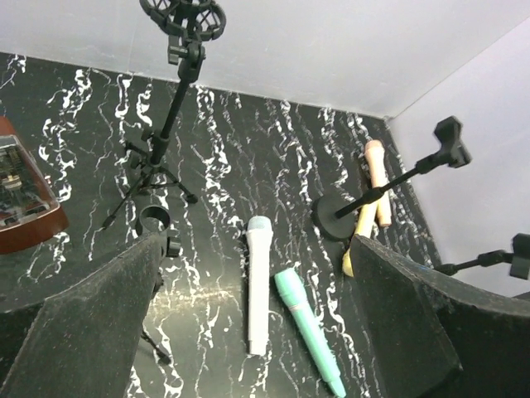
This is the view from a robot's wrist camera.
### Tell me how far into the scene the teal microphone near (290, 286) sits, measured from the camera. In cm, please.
56.8 cm

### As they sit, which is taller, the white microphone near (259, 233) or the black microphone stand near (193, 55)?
the black microphone stand

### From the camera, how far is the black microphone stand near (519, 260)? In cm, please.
52.4 cm

